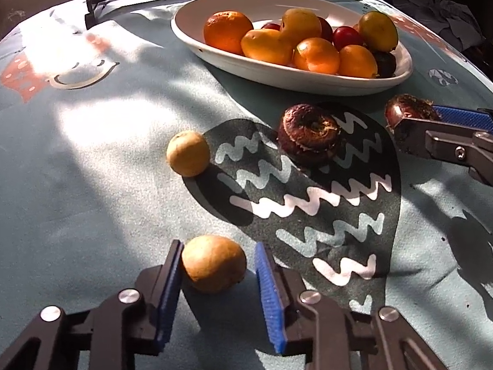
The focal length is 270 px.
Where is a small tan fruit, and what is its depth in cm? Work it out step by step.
Position in the image: (188, 155)
Opposite edges: (176, 134), (199, 174)
Size in pixels = √((199 − 176)² + (174 − 134)²) = 46 px
Actual size ≈ 2.6 cm
Depth = focal length × actual size / size in pixels = 270 × 2.6 / 46 = 15.3 cm
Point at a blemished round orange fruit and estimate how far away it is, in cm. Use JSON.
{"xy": [316, 54], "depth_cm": 17.5}
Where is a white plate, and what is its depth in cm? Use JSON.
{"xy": [262, 7], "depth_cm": 30.5}
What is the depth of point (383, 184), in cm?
15.2
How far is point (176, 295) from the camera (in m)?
0.09
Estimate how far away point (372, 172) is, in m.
0.16
